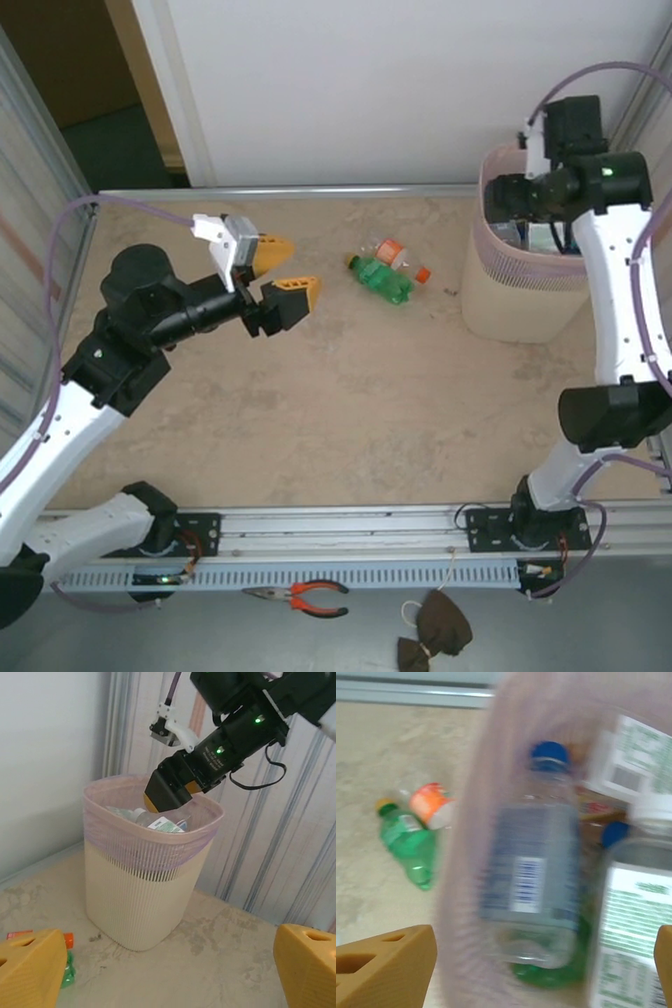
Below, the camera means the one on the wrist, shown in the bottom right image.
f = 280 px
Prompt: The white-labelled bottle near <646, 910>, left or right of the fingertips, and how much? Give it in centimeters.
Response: 6.0 cm to the right

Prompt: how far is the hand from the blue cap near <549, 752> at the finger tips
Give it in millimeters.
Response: 155 mm

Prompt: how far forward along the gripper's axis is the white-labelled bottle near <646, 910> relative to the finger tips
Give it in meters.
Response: 0.058 m

